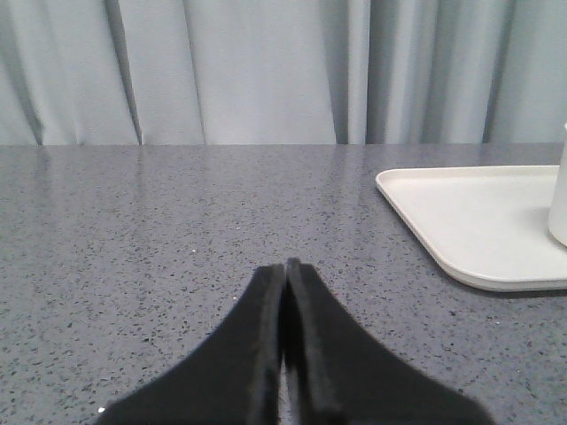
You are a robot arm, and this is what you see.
Seen from the camera, the spot at pixel (233,39) lies at a depth of 54.5 cm.
Seen from the camera, the spot at pixel (546,194) lies at a depth of 43.0 cm.
Seen from the camera, the spot at pixel (205,314) lies at a depth of 25.3 cm.
Seen from the camera, the spot at pixel (221,118) lies at a depth of 58.4 cm.
